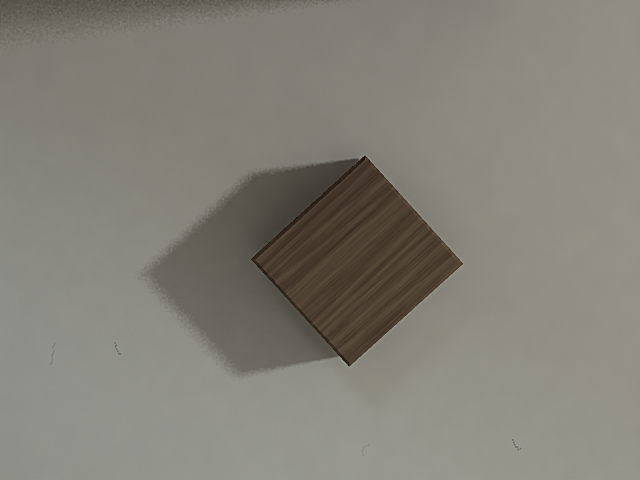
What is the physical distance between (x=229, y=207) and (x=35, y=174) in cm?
6.1

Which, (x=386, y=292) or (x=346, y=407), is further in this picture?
(x=346, y=407)

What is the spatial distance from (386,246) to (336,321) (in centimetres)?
2.6

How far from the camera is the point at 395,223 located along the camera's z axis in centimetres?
31.1

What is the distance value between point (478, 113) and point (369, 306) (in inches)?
2.80

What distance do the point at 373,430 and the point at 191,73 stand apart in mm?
125

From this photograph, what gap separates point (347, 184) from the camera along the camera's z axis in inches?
12.23

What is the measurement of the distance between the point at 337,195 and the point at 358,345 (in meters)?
0.044

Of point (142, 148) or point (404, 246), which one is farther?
point (142, 148)

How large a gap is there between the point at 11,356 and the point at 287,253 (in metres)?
0.096

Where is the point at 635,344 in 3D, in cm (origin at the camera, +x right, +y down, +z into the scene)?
(9.9, 3.3, 33.6)

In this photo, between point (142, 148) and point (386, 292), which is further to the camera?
point (142, 148)

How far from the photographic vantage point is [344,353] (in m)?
0.313

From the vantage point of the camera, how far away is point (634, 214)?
334 millimetres

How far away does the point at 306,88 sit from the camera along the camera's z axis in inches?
13.09

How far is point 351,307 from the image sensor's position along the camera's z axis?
0.312 meters

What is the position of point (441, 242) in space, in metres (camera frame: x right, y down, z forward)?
(0.035, 0.001, 0.312)

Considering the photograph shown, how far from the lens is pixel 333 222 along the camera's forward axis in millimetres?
311

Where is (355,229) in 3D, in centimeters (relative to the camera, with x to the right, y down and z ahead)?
(1.0, -0.3, 31.1)

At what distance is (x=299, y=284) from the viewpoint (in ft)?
1.023

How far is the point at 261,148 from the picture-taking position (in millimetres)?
333
